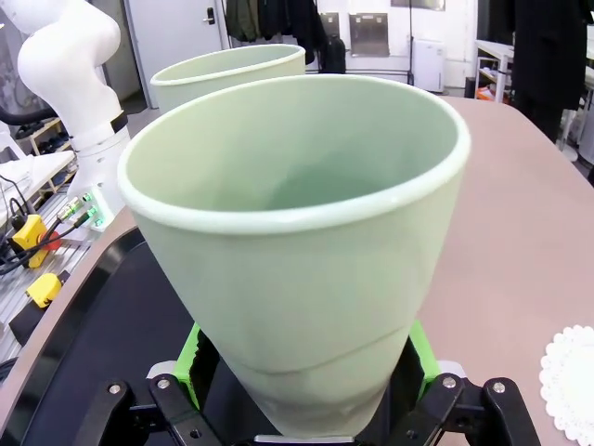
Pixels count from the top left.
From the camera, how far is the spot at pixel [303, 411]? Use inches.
About 4.0 in.
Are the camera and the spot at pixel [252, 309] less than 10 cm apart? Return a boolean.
True
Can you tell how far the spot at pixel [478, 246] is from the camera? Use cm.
About 26.0 cm.
